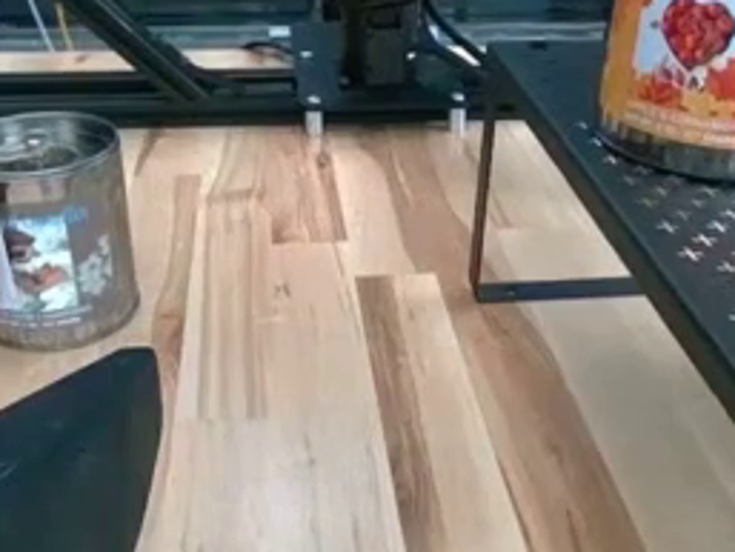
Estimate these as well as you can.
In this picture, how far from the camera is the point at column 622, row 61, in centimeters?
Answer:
30.1cm
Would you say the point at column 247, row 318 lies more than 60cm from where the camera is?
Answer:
no
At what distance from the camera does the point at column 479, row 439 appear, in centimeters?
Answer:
39.6cm
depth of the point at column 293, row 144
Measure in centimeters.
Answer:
66.0cm
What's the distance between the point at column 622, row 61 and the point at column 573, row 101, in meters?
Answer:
0.055m
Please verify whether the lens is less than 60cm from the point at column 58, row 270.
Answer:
yes
